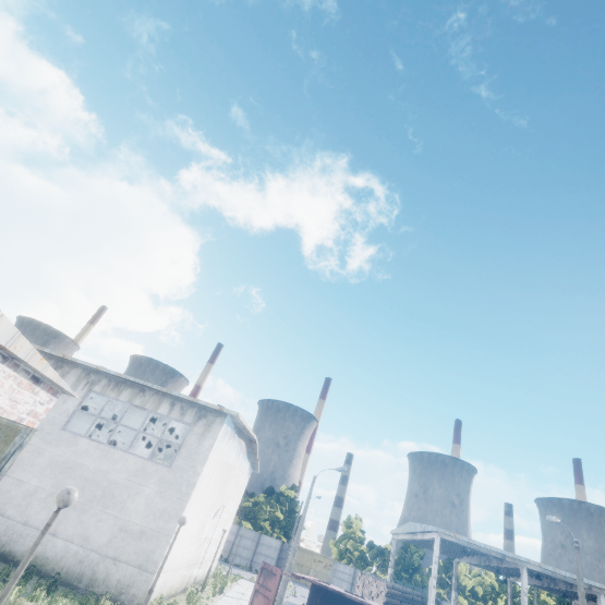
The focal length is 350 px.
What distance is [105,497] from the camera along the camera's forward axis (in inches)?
598

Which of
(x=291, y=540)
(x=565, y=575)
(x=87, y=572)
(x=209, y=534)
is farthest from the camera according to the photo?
(x=291, y=540)

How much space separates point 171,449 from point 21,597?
2196 centimetres

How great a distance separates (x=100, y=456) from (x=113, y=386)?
3349 mm

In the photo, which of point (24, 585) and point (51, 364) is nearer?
point (24, 585)

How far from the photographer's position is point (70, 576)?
13.6m

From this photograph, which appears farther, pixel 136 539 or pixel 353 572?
pixel 353 572

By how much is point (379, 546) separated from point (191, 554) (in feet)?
140

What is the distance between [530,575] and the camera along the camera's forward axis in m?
32.7

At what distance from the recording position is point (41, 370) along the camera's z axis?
696 centimetres

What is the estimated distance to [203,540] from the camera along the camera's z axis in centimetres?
2003

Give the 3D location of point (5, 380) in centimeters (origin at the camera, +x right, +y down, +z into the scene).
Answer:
(-536, 146, 657)

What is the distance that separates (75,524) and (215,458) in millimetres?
5917

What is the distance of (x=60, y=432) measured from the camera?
16.7m

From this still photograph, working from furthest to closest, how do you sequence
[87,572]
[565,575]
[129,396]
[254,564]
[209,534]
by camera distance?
1. [254,564]
2. [565,575]
3. [209,534]
4. [129,396]
5. [87,572]

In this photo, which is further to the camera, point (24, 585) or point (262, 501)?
point (262, 501)

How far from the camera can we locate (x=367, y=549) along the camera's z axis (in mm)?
51220

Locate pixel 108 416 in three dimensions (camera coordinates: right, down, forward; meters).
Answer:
(-17.38, 10.50, 32.05)

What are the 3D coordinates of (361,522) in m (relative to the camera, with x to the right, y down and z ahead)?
(10.87, 40.38, 61.61)

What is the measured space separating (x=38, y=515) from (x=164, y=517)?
5072 mm

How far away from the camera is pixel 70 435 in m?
16.6

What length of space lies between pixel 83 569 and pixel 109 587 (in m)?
1.28

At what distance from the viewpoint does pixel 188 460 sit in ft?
52.9
